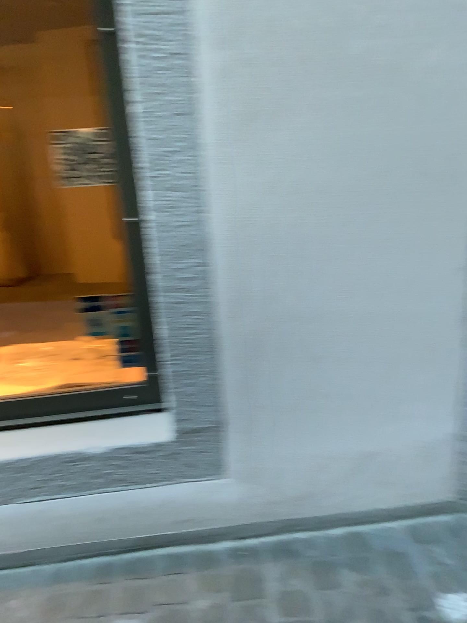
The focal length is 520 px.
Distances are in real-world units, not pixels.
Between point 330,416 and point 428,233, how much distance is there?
0.59 m

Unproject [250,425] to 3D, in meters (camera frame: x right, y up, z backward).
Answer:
(0.05, -0.35, -1.51)

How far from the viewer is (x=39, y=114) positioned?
3977mm

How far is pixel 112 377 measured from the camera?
1.66 metres

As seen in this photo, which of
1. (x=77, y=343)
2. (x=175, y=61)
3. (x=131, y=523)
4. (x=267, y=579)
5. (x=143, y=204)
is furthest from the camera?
(x=77, y=343)

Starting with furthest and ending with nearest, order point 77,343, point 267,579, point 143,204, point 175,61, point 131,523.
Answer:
point 77,343, point 131,523, point 267,579, point 143,204, point 175,61

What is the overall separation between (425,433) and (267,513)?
0.55 metres

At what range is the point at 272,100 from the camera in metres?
1.26

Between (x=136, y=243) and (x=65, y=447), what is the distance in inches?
24.5

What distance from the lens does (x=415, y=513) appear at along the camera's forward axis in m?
1.66

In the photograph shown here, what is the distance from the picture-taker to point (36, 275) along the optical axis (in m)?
4.36

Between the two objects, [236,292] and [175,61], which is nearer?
[175,61]

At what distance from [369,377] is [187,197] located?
0.73 meters

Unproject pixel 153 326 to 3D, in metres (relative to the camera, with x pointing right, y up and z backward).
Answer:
(-0.22, -0.06, -1.47)

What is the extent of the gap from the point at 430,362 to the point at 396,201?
19.3 inches

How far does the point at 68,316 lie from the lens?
3.95 m

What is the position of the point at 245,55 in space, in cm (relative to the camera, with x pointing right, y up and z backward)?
(3, 59, -123)

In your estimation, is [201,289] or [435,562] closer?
[201,289]

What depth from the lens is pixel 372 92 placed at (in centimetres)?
128

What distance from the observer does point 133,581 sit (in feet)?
4.86

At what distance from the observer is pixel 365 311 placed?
56.9 inches

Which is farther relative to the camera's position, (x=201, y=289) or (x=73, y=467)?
(x=73, y=467)

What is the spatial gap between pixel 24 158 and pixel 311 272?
3432mm
